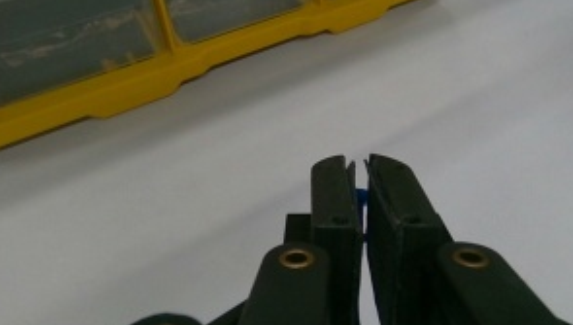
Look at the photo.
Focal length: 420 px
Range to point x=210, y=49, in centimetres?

I'd say 30.0 centimetres.

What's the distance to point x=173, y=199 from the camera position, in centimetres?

Somewhere near 25.1 centimetres.

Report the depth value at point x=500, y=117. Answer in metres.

It's roughly 0.291 metres from the lens.

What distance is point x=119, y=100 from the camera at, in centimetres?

28.6 centimetres from the camera.

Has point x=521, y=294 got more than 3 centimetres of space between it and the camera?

yes

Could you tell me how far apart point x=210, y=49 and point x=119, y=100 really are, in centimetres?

roughly 7.0 centimetres

